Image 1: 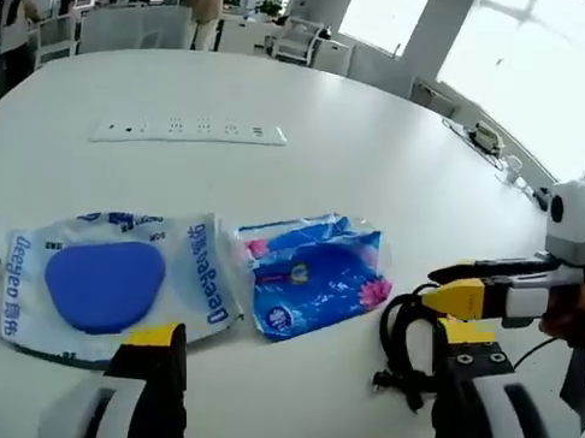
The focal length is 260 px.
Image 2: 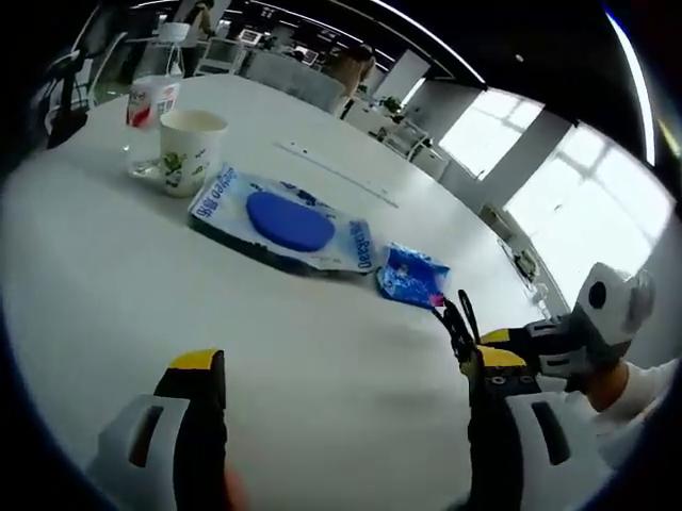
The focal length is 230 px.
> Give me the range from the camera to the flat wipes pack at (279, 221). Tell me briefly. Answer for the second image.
Approximately 23.4 cm.
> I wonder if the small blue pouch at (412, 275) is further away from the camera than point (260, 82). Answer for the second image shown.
No.
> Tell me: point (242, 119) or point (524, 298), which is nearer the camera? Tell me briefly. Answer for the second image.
Point (242, 119).
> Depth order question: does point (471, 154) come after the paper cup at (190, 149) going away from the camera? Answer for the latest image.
Yes.
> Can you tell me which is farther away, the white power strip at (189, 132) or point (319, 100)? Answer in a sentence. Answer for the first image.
I think point (319, 100).
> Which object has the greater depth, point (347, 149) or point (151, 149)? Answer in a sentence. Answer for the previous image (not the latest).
Point (347, 149) is further away.
